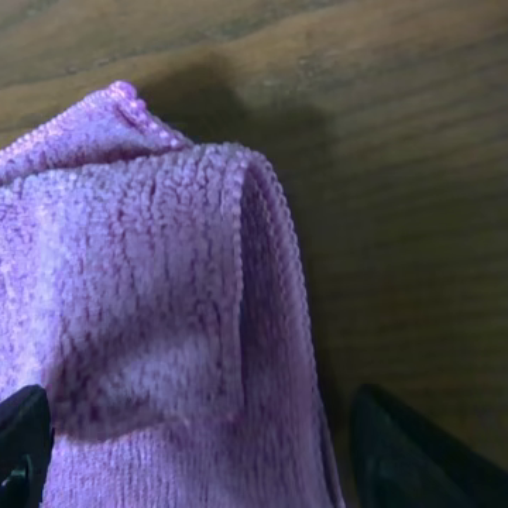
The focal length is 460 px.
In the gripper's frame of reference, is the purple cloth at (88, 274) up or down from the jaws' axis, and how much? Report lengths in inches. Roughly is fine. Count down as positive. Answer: -1
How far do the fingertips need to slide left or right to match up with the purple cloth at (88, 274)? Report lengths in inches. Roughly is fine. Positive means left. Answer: 1
